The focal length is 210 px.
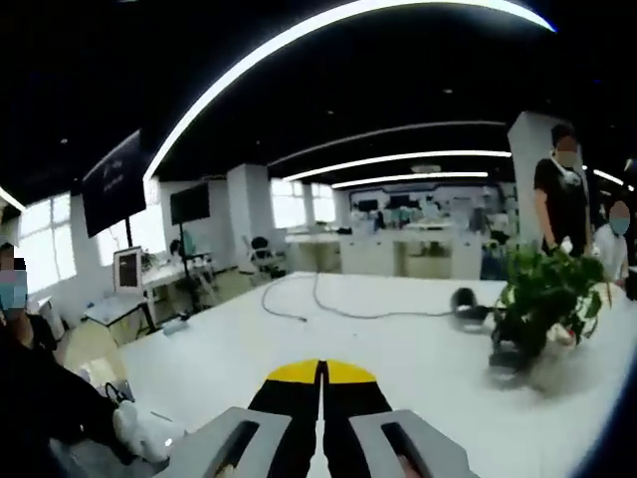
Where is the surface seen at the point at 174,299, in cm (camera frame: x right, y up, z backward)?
(-186.0, -53.8, -222.7)

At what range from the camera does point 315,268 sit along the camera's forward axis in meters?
3.48

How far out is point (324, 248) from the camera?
3.56m

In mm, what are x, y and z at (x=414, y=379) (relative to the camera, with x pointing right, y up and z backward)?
(211, -269, -372)

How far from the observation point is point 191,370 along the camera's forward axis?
438mm

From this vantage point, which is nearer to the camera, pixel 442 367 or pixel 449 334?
pixel 442 367

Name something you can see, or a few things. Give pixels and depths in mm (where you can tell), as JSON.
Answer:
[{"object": "cable", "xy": [338, 315]}, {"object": "white table", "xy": [399, 345], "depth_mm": 513}, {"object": "potted plant", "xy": [542, 304]}]

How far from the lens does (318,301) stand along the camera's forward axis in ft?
2.91

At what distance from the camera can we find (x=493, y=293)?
0.67m

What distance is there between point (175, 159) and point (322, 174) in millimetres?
3273

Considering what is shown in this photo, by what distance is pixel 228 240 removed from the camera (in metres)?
4.25

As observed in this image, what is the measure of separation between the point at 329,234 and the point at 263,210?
1516 mm

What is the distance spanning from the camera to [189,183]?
145.66 inches

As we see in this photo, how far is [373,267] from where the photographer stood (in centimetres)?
269.6

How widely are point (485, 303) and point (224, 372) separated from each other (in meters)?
0.91

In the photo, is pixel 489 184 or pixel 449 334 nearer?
pixel 449 334

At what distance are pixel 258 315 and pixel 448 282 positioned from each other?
0.89 m
